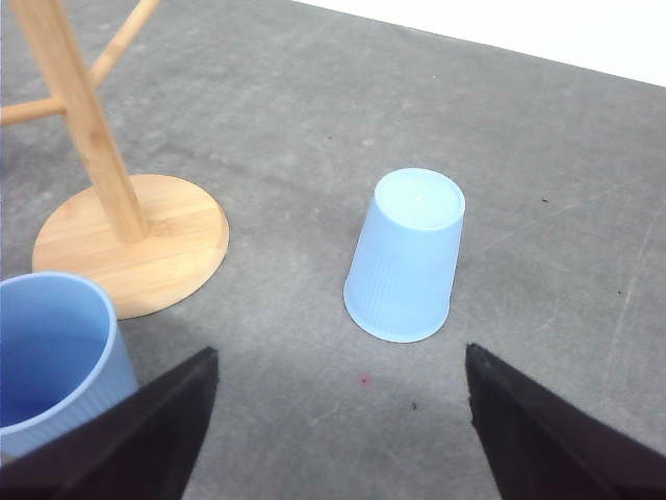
Distance from the upside-down cup near (406, 261) to the point near (52, 355)? Answer: 21.4 cm
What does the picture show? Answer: It shows two blue plastic cups and a wooden stand on a dark grey surface, with dark gripper fingers in the foreground.
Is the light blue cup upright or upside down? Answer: The light blue cup is upside down.
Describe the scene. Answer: A light blue plastic cup stands upside down on a dark grey surface, with a darker blue cup partly in view at the lower left. Behind the darker cup is a wooden stand with a round base and a post with pegs. Two dark, blurry gripper fingers reach in from the bottom edge.
